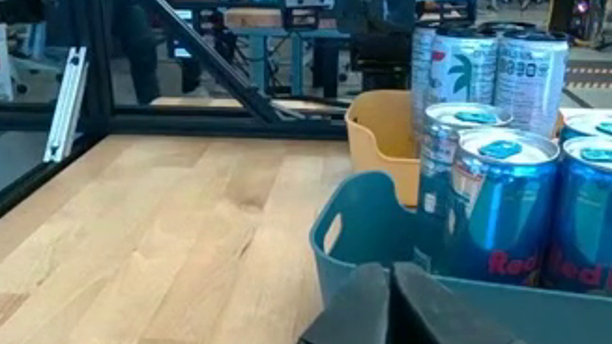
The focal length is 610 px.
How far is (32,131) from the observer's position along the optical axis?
83.7 centimetres

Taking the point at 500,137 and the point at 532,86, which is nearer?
the point at 500,137

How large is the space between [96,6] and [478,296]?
2.054 ft

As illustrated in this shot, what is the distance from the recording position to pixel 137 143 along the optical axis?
0.76 meters

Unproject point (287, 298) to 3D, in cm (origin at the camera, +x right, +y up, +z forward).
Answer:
(-1.3, -8.9, 42.7)

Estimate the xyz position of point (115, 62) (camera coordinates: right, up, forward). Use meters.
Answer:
(-0.258, 0.148, 0.840)

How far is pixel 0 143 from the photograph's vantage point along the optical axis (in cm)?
87.0

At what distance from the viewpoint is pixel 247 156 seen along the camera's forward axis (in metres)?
0.71

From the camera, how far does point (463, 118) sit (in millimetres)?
343

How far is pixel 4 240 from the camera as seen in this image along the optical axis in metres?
0.52

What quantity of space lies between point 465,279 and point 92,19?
23.82 inches

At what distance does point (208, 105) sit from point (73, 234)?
353 mm

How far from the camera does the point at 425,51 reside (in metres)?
0.54

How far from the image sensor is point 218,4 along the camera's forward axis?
8.542 ft

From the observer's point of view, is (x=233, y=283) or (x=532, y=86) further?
(x=532, y=86)

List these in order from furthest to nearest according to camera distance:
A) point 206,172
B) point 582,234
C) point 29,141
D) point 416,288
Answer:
point 29,141 > point 206,172 > point 582,234 > point 416,288

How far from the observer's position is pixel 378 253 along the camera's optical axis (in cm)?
42.5

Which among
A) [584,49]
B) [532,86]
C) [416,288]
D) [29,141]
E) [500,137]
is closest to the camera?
[416,288]

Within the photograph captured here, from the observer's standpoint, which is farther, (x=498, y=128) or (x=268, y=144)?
(x=268, y=144)

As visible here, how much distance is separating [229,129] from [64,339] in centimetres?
43.1

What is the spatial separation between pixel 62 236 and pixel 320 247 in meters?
0.29

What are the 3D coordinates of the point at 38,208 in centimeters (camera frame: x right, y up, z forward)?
(-25.1, -3.5, 58.0)

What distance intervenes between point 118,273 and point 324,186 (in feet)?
0.77
